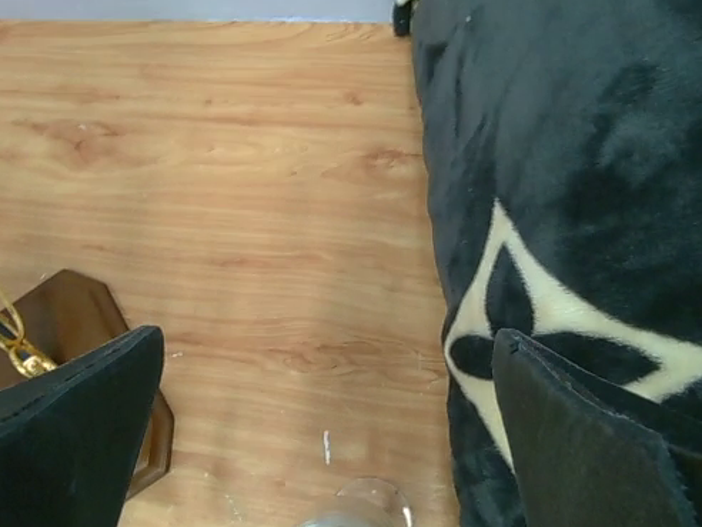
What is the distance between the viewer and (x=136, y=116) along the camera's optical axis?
1.876 feet

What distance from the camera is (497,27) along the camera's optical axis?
11.86 inches

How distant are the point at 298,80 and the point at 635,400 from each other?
1.686ft

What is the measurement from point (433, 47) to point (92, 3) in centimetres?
41.1

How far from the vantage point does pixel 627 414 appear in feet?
0.29

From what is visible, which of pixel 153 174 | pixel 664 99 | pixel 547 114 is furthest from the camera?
pixel 153 174

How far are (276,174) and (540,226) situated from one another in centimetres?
32.7

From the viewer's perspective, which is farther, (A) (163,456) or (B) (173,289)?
(B) (173,289)

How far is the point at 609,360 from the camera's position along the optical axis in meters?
0.21

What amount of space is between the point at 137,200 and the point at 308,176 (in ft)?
0.56

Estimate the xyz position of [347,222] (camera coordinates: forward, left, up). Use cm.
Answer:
(50.5, 0.3, 3.7)

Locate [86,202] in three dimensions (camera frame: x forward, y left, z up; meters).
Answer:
(0.551, 0.264, 0.061)

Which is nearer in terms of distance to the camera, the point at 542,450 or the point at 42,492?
the point at 42,492

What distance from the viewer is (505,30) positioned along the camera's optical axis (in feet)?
0.97

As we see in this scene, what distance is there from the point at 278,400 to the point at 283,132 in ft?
0.83

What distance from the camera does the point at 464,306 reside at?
0.30 meters

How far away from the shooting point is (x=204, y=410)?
47.4 centimetres

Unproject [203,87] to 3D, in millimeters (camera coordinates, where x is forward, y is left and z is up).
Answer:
(569, 152, 180)

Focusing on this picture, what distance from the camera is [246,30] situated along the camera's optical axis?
581 millimetres

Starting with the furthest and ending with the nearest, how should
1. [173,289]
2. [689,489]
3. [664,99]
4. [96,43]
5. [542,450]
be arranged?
[96,43] → [173,289] → [664,99] → [542,450] → [689,489]

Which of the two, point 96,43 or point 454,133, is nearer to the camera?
point 454,133

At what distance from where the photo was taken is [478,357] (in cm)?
28.2

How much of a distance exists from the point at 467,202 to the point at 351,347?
20.3cm
